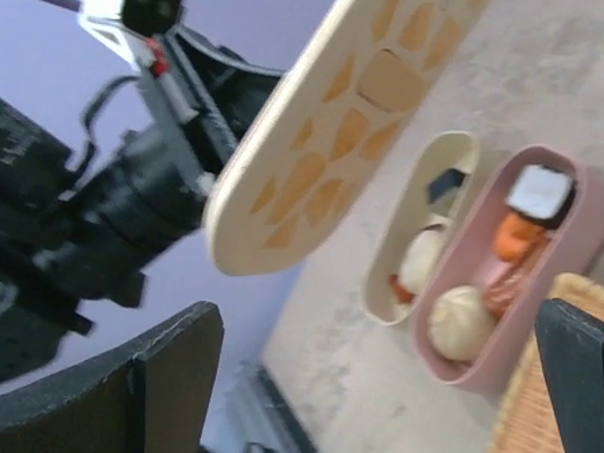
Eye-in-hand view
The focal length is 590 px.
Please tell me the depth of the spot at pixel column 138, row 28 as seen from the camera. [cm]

About 31.9 cm

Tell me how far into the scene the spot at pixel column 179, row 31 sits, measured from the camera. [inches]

About 11.8 in

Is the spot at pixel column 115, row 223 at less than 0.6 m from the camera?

Yes

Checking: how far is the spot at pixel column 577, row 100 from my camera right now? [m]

About 0.457 m

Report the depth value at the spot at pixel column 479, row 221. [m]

About 0.473 m

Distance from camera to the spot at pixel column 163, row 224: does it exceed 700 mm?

No

